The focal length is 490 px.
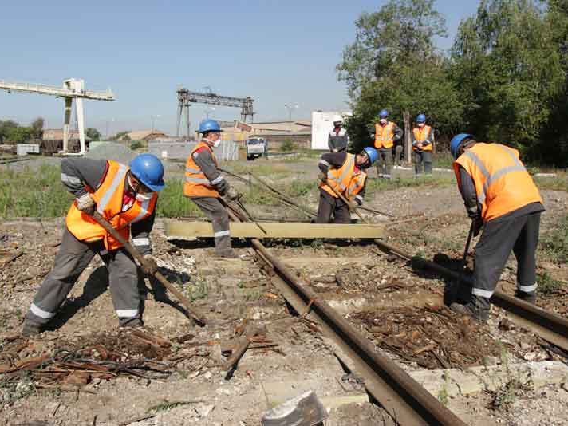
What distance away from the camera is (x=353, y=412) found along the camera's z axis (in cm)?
288

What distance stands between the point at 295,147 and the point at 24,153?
30.1m

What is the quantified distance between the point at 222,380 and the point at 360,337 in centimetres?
103

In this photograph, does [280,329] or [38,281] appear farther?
[38,281]

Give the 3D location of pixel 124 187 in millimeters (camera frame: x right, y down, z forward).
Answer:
(-1339, -210, 4065)

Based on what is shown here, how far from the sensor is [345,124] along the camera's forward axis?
1504 inches

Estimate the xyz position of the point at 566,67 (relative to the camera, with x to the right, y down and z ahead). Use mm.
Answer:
(16443, -8464, 28191)

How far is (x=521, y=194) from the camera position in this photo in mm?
4328

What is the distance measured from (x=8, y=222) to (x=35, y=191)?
8.12ft

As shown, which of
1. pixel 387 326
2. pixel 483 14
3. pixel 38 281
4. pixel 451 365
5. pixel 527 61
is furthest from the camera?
pixel 483 14

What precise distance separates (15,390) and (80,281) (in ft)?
7.59

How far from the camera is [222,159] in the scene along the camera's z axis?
104 ft

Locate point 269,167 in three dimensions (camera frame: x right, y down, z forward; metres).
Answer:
(-0.65, -2.02, 21.42)

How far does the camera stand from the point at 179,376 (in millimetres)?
3290

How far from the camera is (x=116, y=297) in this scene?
418 centimetres

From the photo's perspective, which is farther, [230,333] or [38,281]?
[38,281]

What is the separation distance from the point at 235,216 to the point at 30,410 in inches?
230

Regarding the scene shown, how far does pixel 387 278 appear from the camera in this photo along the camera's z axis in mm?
5611

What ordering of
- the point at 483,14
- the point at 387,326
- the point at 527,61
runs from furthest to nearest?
the point at 483,14 > the point at 527,61 > the point at 387,326

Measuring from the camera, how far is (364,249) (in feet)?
23.9

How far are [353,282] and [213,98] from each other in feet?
201

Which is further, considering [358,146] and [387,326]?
[358,146]

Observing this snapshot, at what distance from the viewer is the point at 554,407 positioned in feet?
9.83
